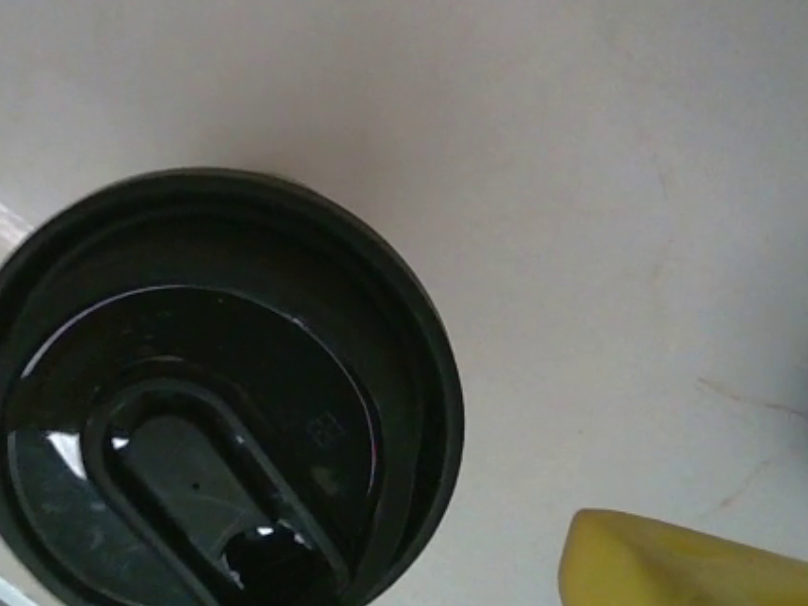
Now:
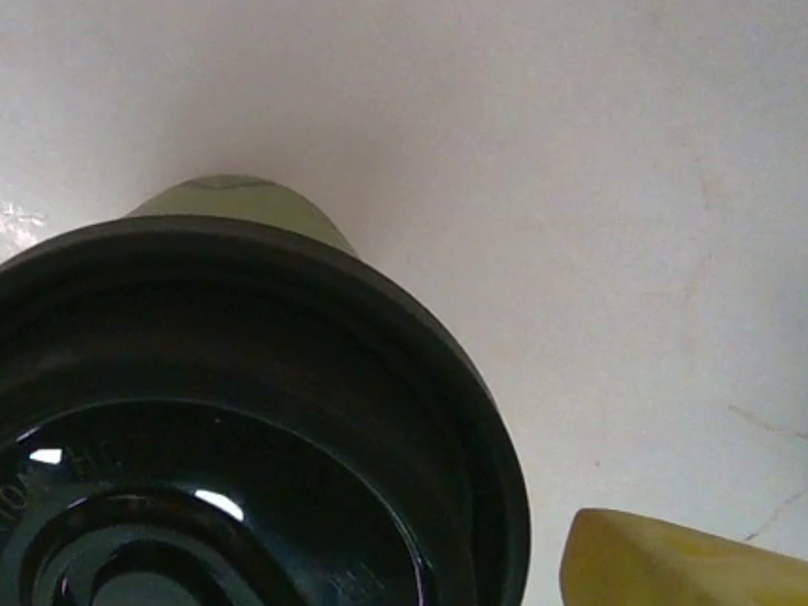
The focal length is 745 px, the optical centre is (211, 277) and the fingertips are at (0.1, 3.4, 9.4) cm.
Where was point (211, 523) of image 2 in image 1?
[218, 378]
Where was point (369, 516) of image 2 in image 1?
[331, 375]
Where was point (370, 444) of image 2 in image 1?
[325, 319]
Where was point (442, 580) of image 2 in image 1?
[385, 415]
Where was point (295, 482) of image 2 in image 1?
[277, 348]
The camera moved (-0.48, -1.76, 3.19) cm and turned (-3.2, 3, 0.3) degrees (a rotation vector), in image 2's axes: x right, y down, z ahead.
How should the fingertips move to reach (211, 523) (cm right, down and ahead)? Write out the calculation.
Same point in image 1: (218, 378)
Lens distortion: small
Without the rotation = (218, 378) rotated by (3.2, -3, -0.3) degrees = (179, 336)
Disparity in y = 336 - 523 = -187 px
Pixels from centre = 336 - 277 = 59 px
Depth = (focal length × move down - pixels from centre × move ahead) / disparity = (745 × (-1.76) - 59 × 3.19) / (-187) = (-1311.2 - 188.21) / (-187) = -1499.41 / (-187) = 8.0 cm
Right of the camera = (x - centre x) × depth / focal length = (211 - 211) × 8.0 / 745 = 0.0 cm
Down from the camera = (y - centre y) × depth / focal length = (523 - 277) × 8.0 / 745 = 2.6 cm
From the fingertips = (right, down, depth) - fingertips = (0.0, 2.6, 8.0) - (0.1, 3.4, 9.4) = (-0.1, -0.8, -1.4) cm
Between the fingers? maybe
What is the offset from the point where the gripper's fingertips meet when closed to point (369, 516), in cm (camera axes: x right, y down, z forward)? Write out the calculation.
Same point in image 1: (331, 375)
Lens distortion: small
Without the rotation = (331, 375) rotated by (3.2, -3, -0.3) degrees = (291, 332)
Disparity in y = 332 - 516 = -184 px
Pixels from centre = 332 - 277 = 55 px
Depth = (focal length × move down - pixels from centre × move ahead) / disparity = (745 × (-1.76) - 55 × 3.19) / (-184) = (-1311.2 - 175.45) / (-184) = -1486.65 / (-184) = 8.1 cm
Right of the camera = (x - centre x) × depth / focal length = (369 - 211) × 8.1 / 745 = 1.7 cm
Down from the camera = (y - centre y) × depth / focal length = (516 - 277) × 8.1 / 745 = 2.6 cm
From the fingertips = (right, down, depth) - fingertips = (1.7, 2.6, 8.1) - (0.1, 3.4, 9.4) = (1.6, -0.8, -1.3) cm
Between the fingers? maybe
